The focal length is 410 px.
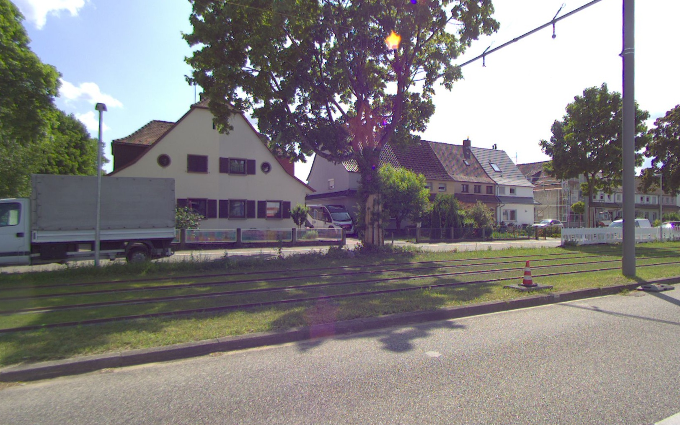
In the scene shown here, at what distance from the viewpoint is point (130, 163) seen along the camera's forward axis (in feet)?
84.7

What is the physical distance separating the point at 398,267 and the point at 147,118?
80.4ft

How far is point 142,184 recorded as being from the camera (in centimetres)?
1351

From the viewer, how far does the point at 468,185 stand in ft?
147

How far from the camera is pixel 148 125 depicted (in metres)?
29.4

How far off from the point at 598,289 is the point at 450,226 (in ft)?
70.5

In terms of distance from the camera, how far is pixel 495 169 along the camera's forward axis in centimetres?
4888

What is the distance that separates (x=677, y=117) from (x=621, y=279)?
33.9 m

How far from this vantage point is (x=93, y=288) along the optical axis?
355 inches

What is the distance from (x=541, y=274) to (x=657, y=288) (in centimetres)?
251

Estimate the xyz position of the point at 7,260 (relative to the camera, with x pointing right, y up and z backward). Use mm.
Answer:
(-9199, -1282, -11945)

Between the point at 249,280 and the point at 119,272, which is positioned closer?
the point at 249,280

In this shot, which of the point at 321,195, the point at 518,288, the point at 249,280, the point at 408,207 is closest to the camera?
the point at 518,288

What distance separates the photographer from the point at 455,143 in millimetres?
49444

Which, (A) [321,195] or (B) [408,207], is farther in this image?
(A) [321,195]

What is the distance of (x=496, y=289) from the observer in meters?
8.12

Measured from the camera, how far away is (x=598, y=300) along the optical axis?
763 cm

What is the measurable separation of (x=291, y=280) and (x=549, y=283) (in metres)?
5.91

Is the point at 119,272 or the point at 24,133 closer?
the point at 119,272

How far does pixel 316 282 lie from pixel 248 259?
14.3 feet

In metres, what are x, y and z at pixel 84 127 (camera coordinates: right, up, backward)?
(-24.54, 7.89, -40.96)

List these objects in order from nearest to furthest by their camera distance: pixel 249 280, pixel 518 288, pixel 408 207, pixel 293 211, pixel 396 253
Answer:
pixel 518 288
pixel 249 280
pixel 396 253
pixel 293 211
pixel 408 207

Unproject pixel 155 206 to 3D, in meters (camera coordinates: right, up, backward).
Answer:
(-5.94, 0.20, -13.64)
